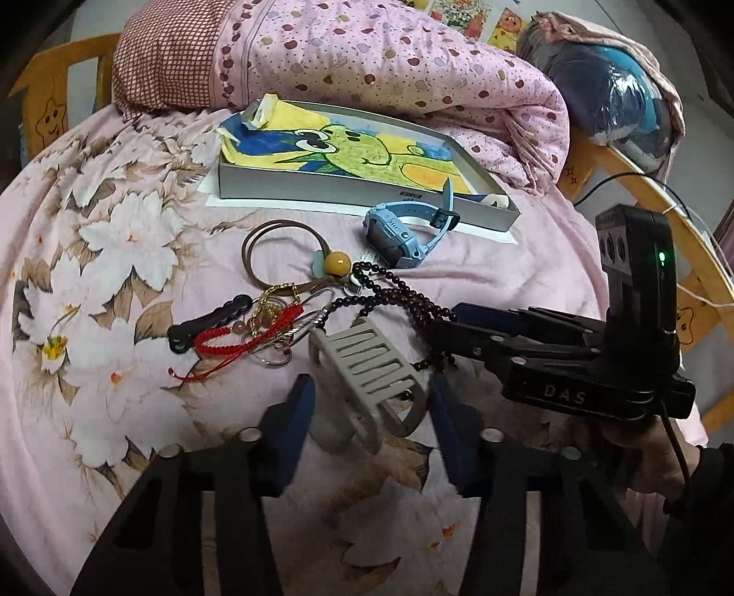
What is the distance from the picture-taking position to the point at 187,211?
7.60 inches

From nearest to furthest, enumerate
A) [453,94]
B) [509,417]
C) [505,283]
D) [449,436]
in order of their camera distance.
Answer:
[449,436] < [509,417] < [505,283] < [453,94]

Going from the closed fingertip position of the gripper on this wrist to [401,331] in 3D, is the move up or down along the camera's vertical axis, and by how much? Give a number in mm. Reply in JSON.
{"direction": "up", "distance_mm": 20}

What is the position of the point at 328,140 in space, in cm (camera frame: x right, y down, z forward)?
(-5.7, -23.9, 34.5)

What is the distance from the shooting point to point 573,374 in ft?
0.326

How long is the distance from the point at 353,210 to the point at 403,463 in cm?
21.6

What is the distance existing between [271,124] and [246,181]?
0.202m

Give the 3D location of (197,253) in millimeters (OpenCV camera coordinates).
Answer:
(-119, -39, 168)

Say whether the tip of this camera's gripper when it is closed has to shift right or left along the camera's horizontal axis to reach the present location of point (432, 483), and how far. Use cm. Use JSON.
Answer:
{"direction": "right", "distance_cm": 3.3}

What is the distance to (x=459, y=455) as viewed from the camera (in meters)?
0.070

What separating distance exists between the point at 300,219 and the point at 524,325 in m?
0.197

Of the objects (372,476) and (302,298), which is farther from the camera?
(302,298)

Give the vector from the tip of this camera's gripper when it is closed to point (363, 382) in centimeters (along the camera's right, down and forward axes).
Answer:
(-0.2, -0.6, -2.2)

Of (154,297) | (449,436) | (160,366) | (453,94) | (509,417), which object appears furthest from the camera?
(453,94)

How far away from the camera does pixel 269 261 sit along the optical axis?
185 mm

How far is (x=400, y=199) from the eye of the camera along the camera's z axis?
10.20 inches

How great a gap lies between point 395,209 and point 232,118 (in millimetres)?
209

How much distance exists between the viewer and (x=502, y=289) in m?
0.245

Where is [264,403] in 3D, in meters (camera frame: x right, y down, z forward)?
(-0.051, 0.046, 0.127)

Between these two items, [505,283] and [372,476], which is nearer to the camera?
[372,476]

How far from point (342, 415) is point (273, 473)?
0.066 metres

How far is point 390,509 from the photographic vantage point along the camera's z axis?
10.9 cm

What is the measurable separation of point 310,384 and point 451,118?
556 millimetres

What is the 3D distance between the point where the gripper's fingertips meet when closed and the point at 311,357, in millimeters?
31

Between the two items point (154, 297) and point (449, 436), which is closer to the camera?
point (449, 436)

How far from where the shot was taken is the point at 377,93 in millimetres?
352

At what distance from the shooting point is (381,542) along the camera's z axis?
98 mm
